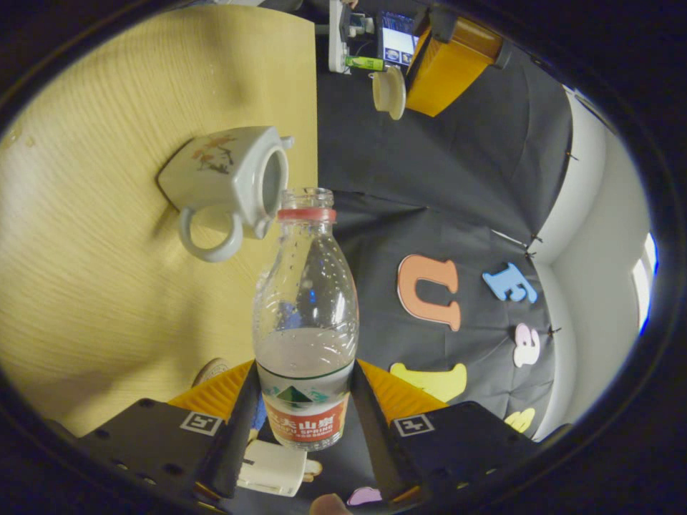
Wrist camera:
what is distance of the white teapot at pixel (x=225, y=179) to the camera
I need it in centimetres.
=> 7.3 cm
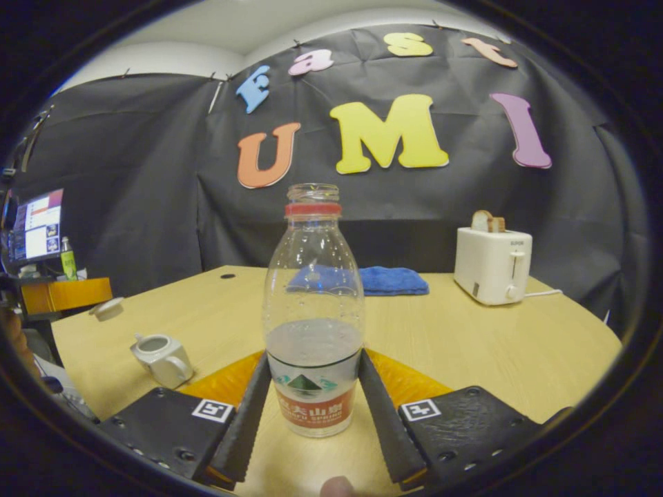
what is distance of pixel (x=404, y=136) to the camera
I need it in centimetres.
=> 59.7 cm
